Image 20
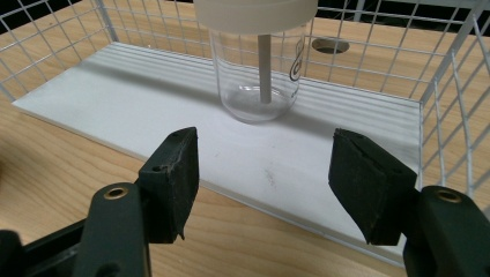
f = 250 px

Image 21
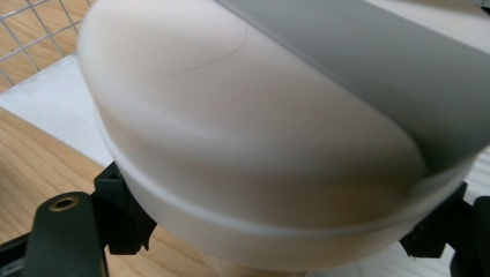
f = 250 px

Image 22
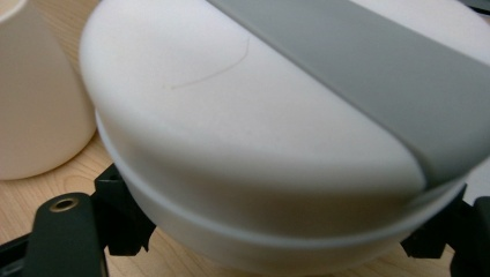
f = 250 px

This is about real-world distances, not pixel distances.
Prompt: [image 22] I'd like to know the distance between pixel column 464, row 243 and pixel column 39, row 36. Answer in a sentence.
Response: It's about 20.4 centimeters.

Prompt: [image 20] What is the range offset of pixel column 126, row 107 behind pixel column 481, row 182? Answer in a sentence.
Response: It's 14.2 centimeters farther away.

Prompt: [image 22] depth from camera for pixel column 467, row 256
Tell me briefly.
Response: Somewhere near 6.9 centimeters.

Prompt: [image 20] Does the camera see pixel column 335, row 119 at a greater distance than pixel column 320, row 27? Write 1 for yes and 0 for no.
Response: 0

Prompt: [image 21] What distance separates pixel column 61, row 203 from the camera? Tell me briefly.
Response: Roughly 6.7 centimeters from the viewpoint.

